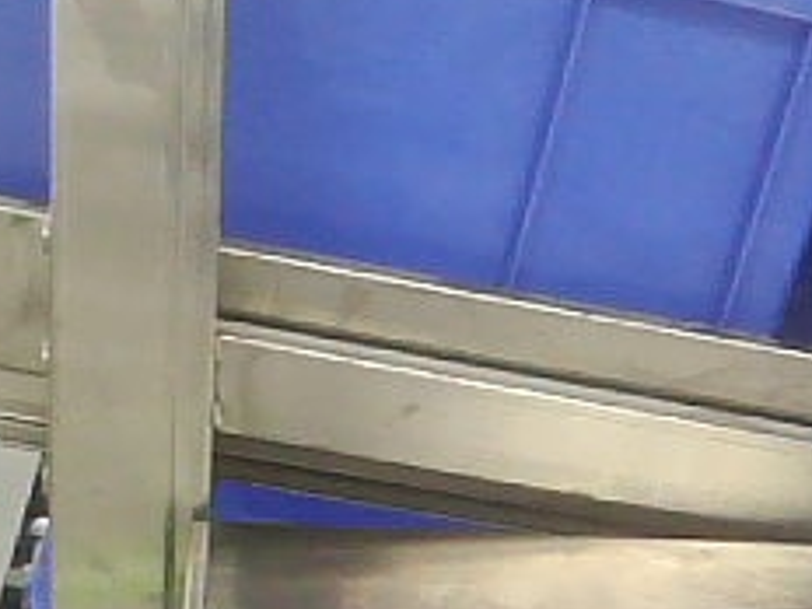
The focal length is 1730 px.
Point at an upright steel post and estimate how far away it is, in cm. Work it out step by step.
Position in the image: (138, 197)
Edges: (54, 189), (219, 194)
Size in the image = √((219 - 54)² + (194 - 189)²) = 165 px
True size ≈ 6.1 cm
Depth = focal length × true size / size in the image = 1730 × 6.1 / 165 = 64.0 cm
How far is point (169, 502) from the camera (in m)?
0.673
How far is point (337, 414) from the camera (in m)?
0.677
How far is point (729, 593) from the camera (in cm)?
63.6
